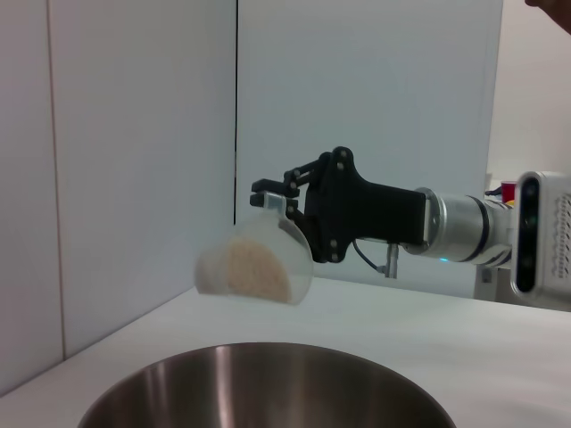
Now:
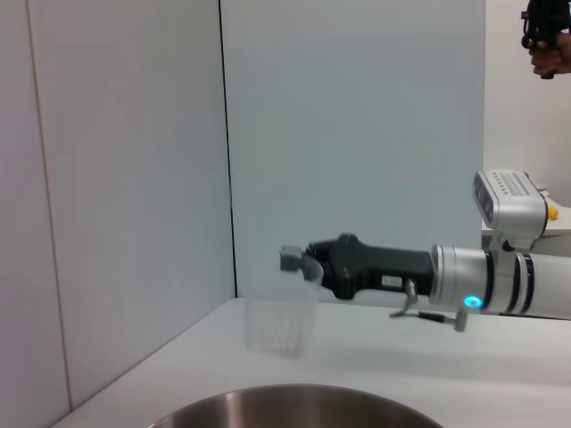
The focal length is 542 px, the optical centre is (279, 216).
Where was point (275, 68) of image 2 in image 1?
[288, 40]
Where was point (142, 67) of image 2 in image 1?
[155, 28]
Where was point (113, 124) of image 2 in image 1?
[123, 82]
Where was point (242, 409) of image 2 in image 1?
[230, 363]
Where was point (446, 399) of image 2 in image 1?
[429, 374]
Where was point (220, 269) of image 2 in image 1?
[219, 238]
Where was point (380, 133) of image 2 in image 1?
[387, 113]
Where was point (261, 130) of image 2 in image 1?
[270, 102]
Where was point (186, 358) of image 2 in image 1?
[179, 319]
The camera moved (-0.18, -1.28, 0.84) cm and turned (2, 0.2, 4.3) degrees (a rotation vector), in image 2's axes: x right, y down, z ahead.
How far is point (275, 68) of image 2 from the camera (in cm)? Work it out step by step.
Match in image 1: (288, 40)
Lens distortion: small
With the camera's turn undone = (288, 40) rotated by (-2, -0.2, -4.3) degrees = (274, 61)
Shift in y = 61 - 68 = -7 px, too small to triangulate
Depth: about 85.7 cm
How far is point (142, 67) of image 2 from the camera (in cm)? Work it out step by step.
Match in image 1: (155, 28)
Lens distortion: small
With the camera's turn undone = (155, 28) rotated by (-2, -0.2, -4.3) degrees = (141, 59)
Shift in y = 59 - 67 = -8 px, too small to triangulate
Depth: about 67.9 cm
